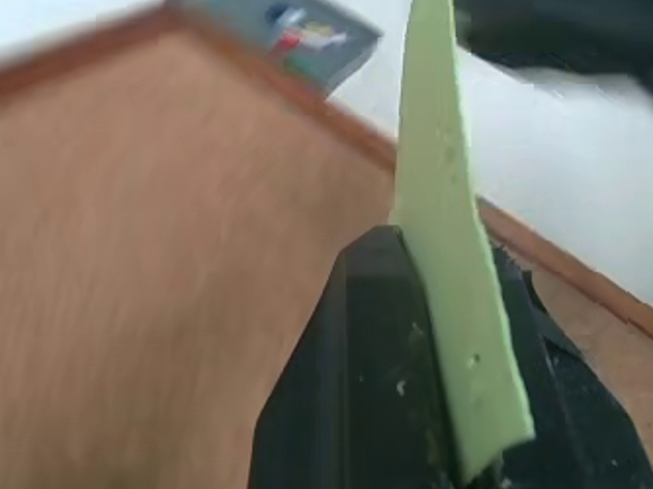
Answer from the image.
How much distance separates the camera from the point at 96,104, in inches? 10.8 in.
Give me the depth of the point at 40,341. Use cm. 19.6 cm.
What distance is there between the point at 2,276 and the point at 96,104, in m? 0.091 m.
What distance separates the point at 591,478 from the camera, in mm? 60 mm.
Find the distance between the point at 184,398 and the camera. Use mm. 200 mm.
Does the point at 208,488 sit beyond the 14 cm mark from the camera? Yes.
